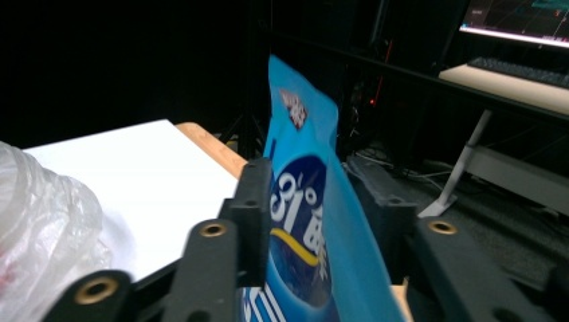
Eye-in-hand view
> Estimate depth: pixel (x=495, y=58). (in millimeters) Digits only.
1288
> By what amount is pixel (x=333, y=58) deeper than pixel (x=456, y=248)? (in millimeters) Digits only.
1037
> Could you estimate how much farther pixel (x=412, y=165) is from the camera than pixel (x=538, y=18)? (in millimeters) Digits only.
767
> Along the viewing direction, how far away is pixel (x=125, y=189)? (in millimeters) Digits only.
440
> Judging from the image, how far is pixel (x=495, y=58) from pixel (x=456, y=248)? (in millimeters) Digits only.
1598
